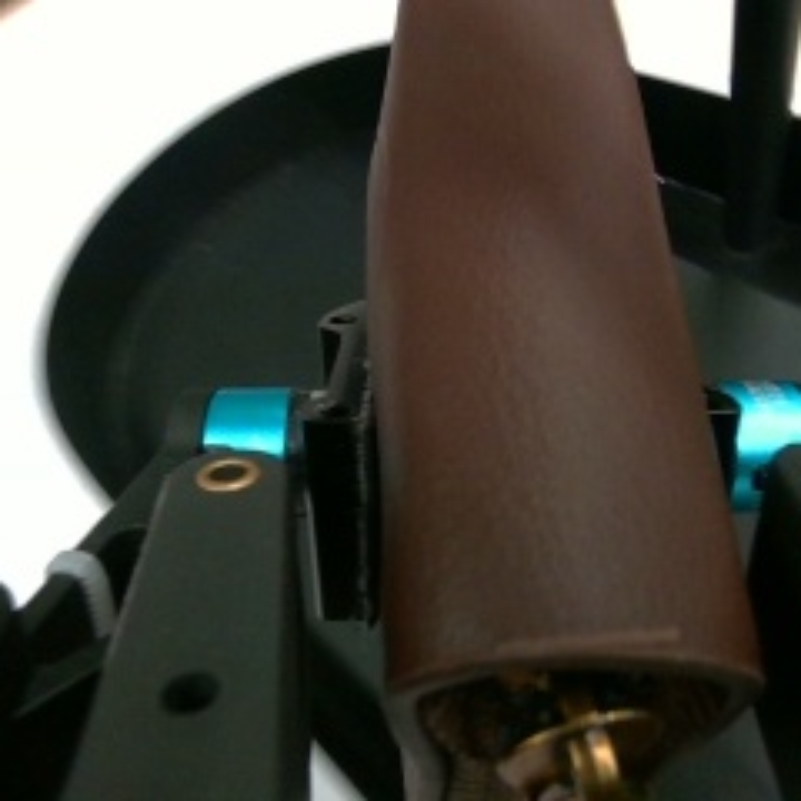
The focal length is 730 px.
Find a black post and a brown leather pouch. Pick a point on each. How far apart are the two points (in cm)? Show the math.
Black post: at (765, 115), depth ≈ 14.0 cm
Brown leather pouch: at (528, 335), depth ≈ 6.5 cm
Gap across the image ≈ 7.5 cm
Depth gap = 14.0 − 6.5 = 7.5 cm
Straight-line distance = √(gap across the image² + depth gap²) = √(7.5² + 7.5²) = 10.6 cm
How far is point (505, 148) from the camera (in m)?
0.076
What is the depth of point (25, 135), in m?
0.302
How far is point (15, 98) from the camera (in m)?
0.326
